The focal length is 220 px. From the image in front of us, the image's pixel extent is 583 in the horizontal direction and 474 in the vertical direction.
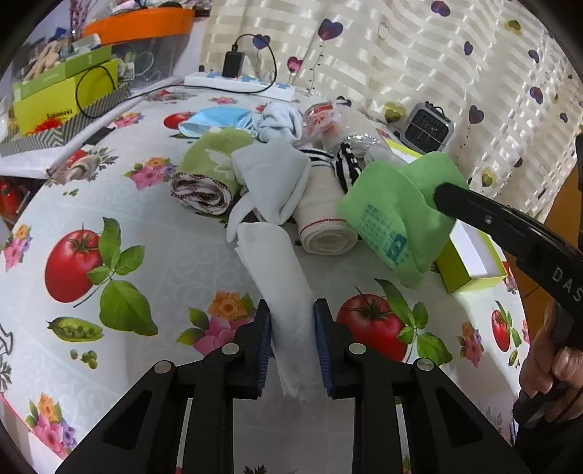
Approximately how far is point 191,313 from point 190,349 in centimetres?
2.4

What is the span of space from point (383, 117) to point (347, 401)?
2.302 feet

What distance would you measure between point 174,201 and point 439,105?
745 millimetres

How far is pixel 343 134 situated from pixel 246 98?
26.9 cm

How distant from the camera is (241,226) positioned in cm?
12.6

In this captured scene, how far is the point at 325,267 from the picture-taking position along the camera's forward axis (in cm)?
17.9

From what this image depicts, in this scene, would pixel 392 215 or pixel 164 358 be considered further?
pixel 392 215

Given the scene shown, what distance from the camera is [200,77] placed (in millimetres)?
363

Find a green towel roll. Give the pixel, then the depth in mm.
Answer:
(214, 164), 167 mm

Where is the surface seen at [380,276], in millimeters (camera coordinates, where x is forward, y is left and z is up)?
(190, -81, -26)

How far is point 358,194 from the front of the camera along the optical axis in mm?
143

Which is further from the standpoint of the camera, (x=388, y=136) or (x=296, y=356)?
(x=388, y=136)

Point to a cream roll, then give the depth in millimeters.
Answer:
(324, 226), 150 millimeters

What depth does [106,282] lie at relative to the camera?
0.387 feet

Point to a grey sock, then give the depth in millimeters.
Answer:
(273, 178), 154 millimeters

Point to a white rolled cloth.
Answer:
[277,263]

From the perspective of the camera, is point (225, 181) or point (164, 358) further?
point (225, 181)

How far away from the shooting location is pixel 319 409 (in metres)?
0.112

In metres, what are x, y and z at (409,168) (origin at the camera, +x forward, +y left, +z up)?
(0.127, -0.077, 0.052)

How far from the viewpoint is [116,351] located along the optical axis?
0.315 ft

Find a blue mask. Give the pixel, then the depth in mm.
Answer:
(214, 122), 231 mm

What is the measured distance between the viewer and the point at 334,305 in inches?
6.32
